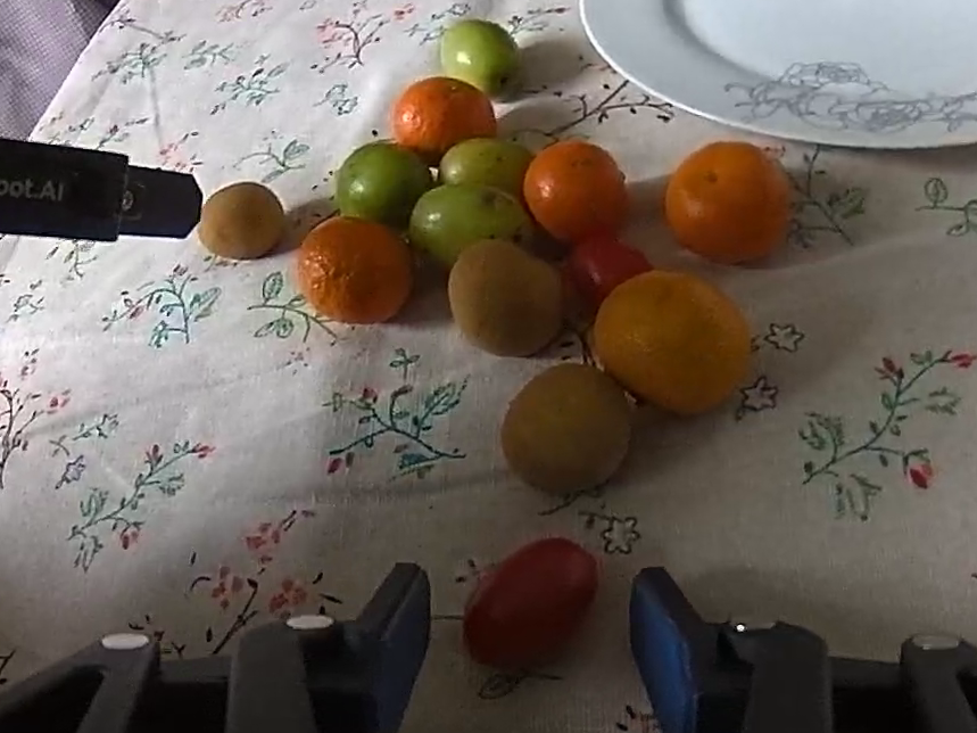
How far away does the red fruit at (x=535, y=599) sit from the point where this was shot?
A) 10.9 cm
B) 16.4 cm
C) 37.1 cm
D) 24.6 cm
Answer: B)
What depth would a depth sensor at the camera report for the green fruit at (x=478, y=49)?
A) 27.7 cm
B) 45.0 cm
Answer: A)
Jaw opening for the red fruit at (x=535, y=599)?
A) 2.1 cm
B) 1.1 cm
Answer: A)
Check the length of the red fruit at (x=535, y=599).
A) 1.8 cm
B) 1.1 cm
C) 3.0 cm
D) 0.7 cm
Answer: C)
How far from the camera would you say the white plate at (x=888, y=8) is?
A) 26.4 cm
B) 44.6 cm
C) 15.7 cm
Answer: A)
